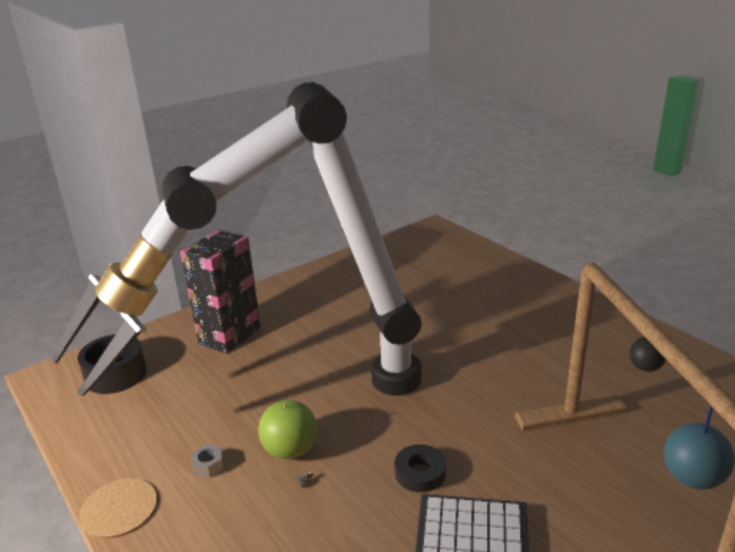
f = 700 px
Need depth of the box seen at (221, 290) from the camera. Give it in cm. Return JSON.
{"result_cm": 113.6}
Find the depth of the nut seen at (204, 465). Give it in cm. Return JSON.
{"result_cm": 93.7}
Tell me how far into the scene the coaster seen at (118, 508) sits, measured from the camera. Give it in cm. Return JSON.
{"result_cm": 90.1}
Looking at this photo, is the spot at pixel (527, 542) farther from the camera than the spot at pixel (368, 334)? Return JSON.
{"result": false}
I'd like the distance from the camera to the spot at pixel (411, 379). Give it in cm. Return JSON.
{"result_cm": 106.5}
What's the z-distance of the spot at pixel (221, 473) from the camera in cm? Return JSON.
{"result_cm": 95.0}
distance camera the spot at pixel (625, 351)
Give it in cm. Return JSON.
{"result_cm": 114.9}
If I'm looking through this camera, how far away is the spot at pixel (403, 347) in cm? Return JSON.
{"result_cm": 105.0}
